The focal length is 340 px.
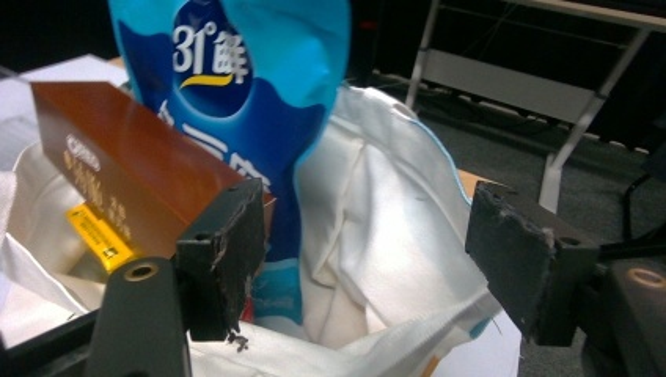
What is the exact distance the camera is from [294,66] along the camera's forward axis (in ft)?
0.505

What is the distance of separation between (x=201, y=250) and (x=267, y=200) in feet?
0.362

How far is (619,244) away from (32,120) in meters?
1.550

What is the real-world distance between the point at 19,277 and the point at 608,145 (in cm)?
237.3

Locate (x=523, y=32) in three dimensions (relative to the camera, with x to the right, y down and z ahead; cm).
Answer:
(85.5, -69.5, 151.3)

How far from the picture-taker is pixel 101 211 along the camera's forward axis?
203 millimetres

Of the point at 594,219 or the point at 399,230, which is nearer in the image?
the point at 399,230

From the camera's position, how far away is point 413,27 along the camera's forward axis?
5.966 ft

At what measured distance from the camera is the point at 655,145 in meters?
1.758

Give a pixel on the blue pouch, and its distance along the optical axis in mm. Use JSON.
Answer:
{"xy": [237, 80], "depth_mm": 183}

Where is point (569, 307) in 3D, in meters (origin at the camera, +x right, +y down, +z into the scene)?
(0.049, 0.024, 0.069)

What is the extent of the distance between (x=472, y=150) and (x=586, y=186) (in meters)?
0.522

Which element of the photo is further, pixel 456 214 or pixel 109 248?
pixel 109 248

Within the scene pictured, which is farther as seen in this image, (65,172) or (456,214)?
(65,172)

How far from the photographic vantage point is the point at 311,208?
0.234m

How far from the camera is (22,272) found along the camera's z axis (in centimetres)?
16.9

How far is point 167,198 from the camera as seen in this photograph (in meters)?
0.160

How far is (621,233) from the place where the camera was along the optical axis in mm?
1326
